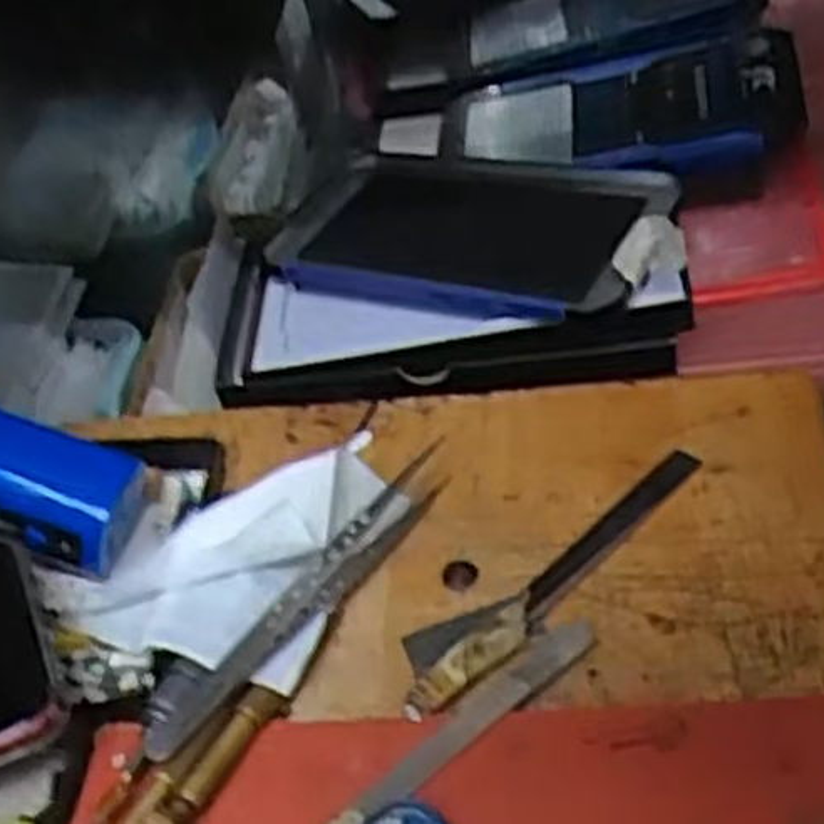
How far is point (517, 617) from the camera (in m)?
0.363
